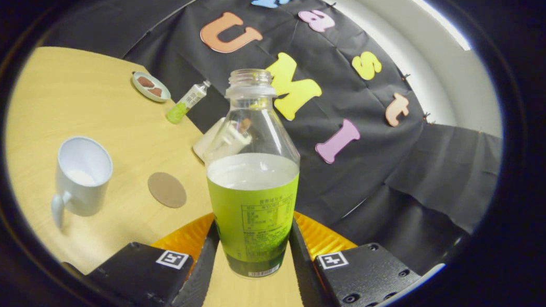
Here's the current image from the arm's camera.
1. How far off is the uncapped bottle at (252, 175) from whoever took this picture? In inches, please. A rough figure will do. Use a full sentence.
The camera is separated from the uncapped bottle at (252, 175) by 4 inches.
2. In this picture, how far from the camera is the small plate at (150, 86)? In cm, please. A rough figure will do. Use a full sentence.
From where the picture was taken, the small plate at (150, 86) is about 53 centimetres away.
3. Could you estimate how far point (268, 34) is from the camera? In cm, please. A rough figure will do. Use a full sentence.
From where the picture was taken, point (268, 34) is about 70 centimetres away.
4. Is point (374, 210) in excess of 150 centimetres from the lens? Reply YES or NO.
NO
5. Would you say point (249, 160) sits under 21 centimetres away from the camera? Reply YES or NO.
YES
